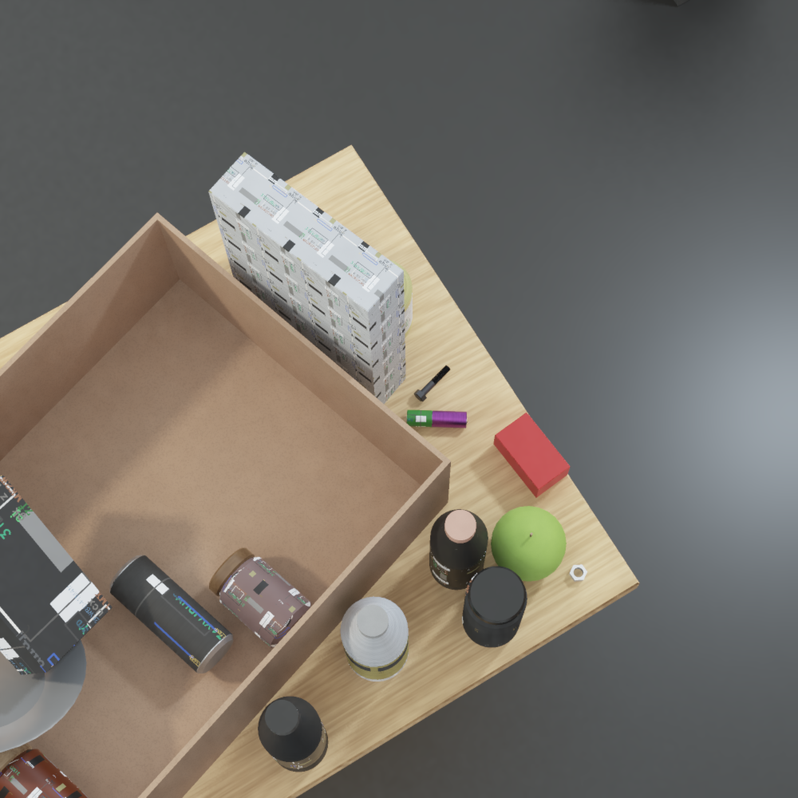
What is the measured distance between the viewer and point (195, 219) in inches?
107.32

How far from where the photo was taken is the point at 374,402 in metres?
1.638

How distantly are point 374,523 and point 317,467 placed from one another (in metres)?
0.089

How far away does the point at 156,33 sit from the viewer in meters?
2.830

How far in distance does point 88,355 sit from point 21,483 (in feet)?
0.509

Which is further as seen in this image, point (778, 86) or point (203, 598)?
point (778, 86)

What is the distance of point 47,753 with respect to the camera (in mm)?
1704

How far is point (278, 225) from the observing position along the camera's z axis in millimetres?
1534

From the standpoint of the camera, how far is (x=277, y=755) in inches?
61.54

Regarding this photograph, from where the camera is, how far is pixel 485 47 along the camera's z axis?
2.815 meters

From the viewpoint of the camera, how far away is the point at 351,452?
179.6 cm

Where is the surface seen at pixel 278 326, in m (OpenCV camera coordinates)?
(-0.123, -0.073, 1.683)

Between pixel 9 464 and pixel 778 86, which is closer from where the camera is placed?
pixel 9 464

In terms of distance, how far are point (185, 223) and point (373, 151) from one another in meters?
0.335

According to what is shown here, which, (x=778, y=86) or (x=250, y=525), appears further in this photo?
(x=778, y=86)

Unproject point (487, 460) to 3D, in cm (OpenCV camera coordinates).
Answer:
(9.6, 6.7, 179.5)

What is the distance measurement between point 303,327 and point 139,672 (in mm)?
398
